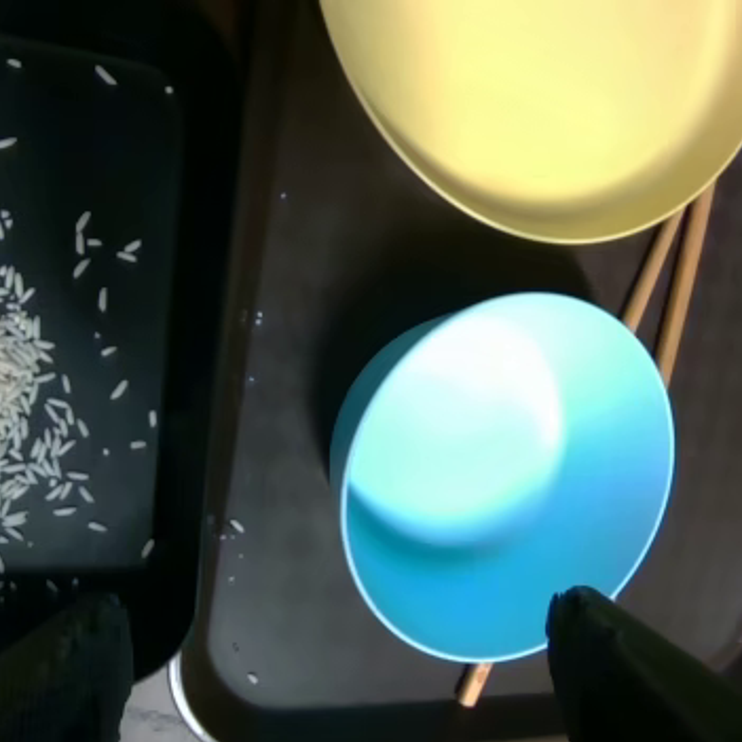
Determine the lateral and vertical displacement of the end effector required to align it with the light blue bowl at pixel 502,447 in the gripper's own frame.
Right by 64 mm, down by 65 mm
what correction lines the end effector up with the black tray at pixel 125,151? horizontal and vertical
Left by 62 mm, up by 44 mm
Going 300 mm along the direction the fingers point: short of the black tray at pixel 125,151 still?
Nope
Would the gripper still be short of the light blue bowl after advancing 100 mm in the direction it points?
Yep
